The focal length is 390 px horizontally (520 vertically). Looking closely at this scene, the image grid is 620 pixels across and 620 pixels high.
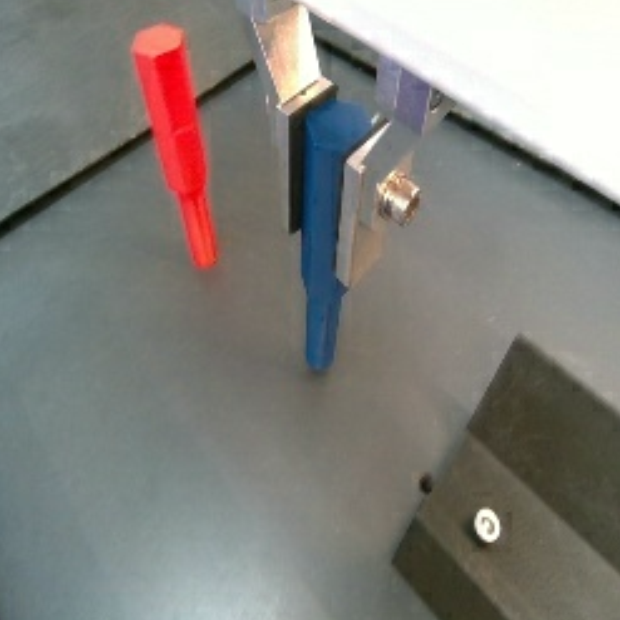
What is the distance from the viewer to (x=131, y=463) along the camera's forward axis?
0.597 ft

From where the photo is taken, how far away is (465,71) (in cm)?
6.7

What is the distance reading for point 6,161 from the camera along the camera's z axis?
9.83 inches

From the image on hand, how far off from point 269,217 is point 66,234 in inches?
5.28

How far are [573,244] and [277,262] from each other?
0.19 metres

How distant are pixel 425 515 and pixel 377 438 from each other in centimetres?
6.5

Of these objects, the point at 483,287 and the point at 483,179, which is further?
the point at 483,179

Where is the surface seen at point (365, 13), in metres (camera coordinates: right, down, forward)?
(0.011, -0.043, 0.077)

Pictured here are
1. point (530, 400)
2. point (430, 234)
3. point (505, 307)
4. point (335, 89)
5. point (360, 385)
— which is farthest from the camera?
point (430, 234)

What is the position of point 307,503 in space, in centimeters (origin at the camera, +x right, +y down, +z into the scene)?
(-0.1, 6.4, 17.4)

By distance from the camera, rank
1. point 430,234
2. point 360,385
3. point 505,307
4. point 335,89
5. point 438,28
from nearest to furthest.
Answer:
1. point 438,28
2. point 335,89
3. point 360,385
4. point 505,307
5. point 430,234

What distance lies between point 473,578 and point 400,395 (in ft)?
0.29

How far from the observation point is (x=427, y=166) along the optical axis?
288 mm

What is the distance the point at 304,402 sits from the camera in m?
0.20

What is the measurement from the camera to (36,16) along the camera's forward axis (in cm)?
25.9

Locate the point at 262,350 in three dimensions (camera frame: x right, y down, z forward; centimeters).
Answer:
(-2.6, 1.6, 21.2)

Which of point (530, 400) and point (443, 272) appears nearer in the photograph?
point (530, 400)

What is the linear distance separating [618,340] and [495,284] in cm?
6.6

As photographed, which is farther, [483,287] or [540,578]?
[483,287]

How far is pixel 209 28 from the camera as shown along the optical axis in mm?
327

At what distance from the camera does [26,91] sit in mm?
256

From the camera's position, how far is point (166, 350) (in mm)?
212

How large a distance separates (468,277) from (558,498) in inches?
4.11
